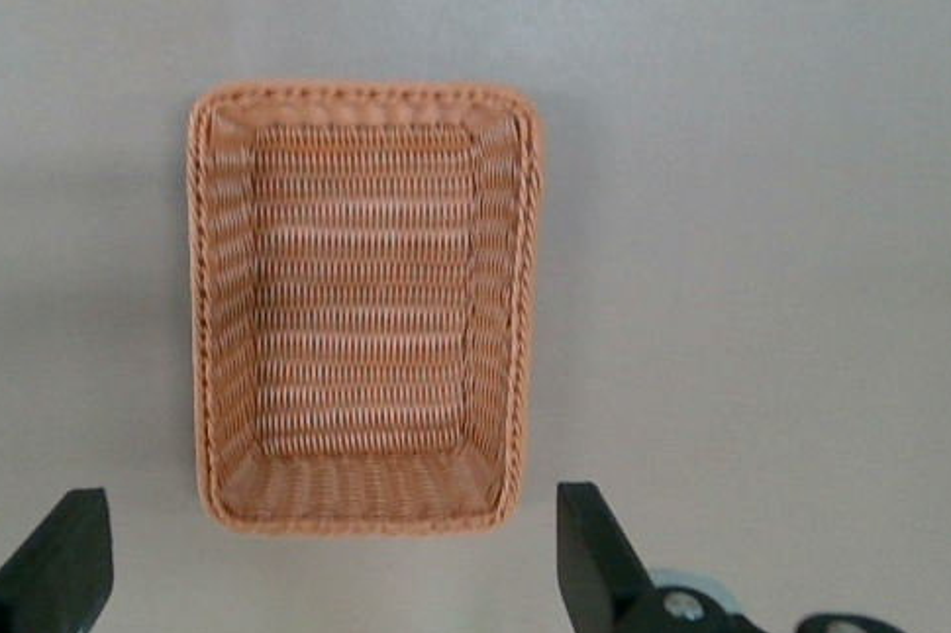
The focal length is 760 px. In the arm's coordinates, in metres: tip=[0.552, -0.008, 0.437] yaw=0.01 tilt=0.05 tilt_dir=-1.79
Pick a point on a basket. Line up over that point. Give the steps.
Basket: at (365, 210)
Spot straight below the gripper: (371, 209)
Gap right in the image ≈ -0.004 m
Gap up in the image ≈ -0.002 m
Image right, in the arm's axes = (cos(yaw), sin(yaw)) = (cos(0.01), sin(0.01)) = (1.000, 0.010)
Image up, in the arm's axes = (-sin(yaw), cos(yaw)) = (-0.010, 1.000)
Move = gap right × image right + gap up × image up = -0.004 × (1.000, 0.010) + (-0.002) × (-0.010, 1.000) = (-0.004, -0.002) m
Target = tip + move = (0.552, -0.008) + (-0.004, -0.002) = (0.548, -0.010) m
Length of the move = √((-0.004)² + (-0.002)²) = 0.004 m
Already lined up (within 0.02 m)? 0.004 < 0.02, so yes
